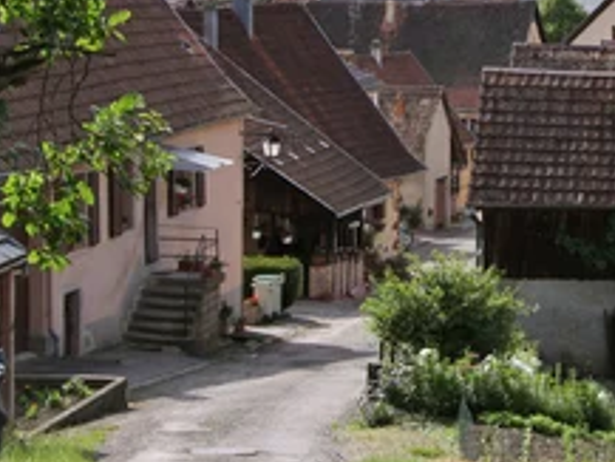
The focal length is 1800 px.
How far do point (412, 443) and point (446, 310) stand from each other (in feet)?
16.5

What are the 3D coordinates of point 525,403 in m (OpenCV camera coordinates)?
(2.78, 2.21, 22.81)

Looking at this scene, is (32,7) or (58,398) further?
(58,398)

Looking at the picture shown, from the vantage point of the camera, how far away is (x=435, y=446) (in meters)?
20.5

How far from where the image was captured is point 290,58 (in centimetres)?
4919

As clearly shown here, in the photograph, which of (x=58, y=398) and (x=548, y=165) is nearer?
(x=58, y=398)

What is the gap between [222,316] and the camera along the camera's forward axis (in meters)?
33.9

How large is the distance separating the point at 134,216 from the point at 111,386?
894 cm

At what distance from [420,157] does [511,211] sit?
30301 mm

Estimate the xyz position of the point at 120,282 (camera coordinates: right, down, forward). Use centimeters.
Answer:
(-327, 89, 3215)

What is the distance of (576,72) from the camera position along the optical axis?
31114mm

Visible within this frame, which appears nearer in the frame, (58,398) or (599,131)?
(58,398)

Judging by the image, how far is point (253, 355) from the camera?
3259 cm

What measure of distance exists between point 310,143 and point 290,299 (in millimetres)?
5893

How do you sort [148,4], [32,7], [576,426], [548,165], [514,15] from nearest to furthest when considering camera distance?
[32,7], [576,426], [548,165], [148,4], [514,15]

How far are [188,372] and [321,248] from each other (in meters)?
13.4

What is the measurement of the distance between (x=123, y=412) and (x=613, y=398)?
744 centimetres

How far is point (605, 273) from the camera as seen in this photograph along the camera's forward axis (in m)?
29.1

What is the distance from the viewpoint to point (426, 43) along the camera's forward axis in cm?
7549

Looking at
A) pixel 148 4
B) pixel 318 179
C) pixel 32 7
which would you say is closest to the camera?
pixel 32 7

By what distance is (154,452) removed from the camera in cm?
1979

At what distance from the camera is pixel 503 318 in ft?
84.6

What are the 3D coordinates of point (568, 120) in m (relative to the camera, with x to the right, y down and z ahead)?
(4.41, -1.87, 30.21)
